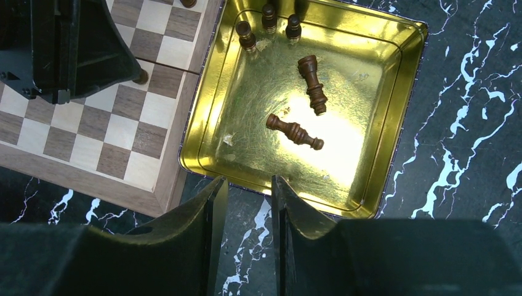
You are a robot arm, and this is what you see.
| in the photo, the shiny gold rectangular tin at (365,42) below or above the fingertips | Above |
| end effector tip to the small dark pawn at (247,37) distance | 6 inches |
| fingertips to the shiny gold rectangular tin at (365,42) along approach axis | 6 inches |
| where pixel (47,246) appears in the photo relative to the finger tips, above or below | Below |
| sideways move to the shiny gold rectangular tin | Right 4 inches |
